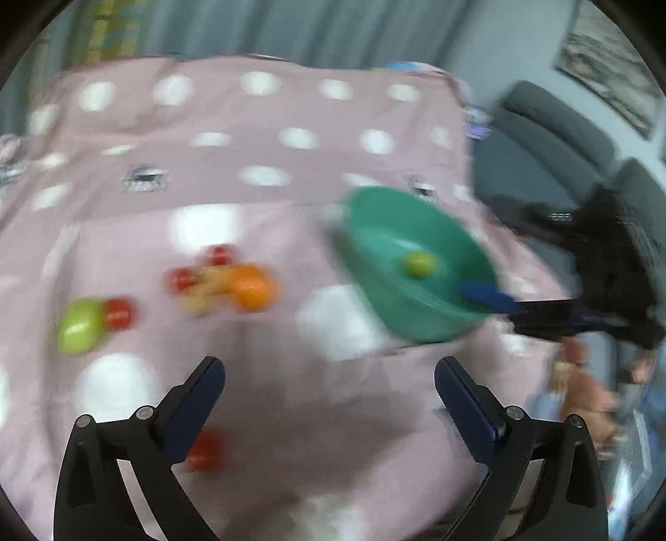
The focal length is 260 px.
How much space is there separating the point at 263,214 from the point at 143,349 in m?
0.191

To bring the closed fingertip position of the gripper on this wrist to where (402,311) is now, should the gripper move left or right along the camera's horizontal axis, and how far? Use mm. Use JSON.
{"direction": "right", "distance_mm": 59}

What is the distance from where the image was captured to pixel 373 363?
191mm

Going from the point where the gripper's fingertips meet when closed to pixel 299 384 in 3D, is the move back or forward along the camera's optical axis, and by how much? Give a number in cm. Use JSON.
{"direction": "forward", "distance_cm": 5.1}

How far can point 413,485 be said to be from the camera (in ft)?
0.464

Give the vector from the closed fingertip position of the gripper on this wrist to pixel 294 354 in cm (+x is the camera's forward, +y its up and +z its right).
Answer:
(6.7, -2.3, -2.9)

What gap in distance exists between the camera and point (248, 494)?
0.372 feet

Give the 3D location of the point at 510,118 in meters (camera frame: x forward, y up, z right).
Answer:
(0.676, 0.658, 0.717)

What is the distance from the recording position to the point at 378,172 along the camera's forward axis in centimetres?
54.8

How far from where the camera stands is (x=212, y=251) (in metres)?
0.217

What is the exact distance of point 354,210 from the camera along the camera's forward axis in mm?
281

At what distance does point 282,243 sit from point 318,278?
0.063 meters

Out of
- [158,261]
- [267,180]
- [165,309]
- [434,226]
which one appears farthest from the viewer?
[267,180]

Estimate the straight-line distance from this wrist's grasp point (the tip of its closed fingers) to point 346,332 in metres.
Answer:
0.076

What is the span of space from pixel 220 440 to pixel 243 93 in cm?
60.7

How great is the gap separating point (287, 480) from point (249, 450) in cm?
3.2

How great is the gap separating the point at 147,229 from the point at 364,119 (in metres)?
0.559

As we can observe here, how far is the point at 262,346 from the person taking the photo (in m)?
0.196

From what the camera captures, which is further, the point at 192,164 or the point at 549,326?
the point at 192,164

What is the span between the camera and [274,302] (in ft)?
0.741

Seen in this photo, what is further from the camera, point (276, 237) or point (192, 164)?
point (192, 164)

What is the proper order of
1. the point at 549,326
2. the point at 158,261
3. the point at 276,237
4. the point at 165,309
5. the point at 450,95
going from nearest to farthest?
1. the point at 549,326
2. the point at 165,309
3. the point at 158,261
4. the point at 276,237
5. the point at 450,95

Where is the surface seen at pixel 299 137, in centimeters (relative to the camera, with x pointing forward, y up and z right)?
(49.9, 32.2, -6.9)

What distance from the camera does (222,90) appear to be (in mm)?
397

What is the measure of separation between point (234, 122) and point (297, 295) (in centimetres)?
44.6

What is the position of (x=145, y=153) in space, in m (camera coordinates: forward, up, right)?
(0.329, 0.234, -0.335)

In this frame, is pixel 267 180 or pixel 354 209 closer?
pixel 354 209
